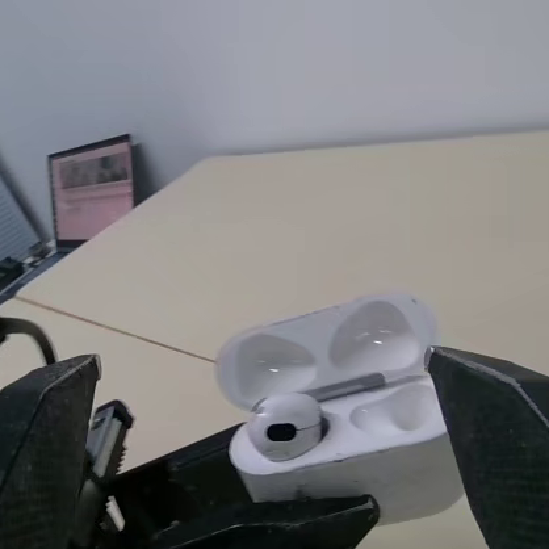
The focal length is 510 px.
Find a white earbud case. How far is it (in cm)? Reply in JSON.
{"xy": [353, 355], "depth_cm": 12.0}
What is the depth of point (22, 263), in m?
1.190
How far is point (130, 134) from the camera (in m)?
0.938
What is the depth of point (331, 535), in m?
0.110
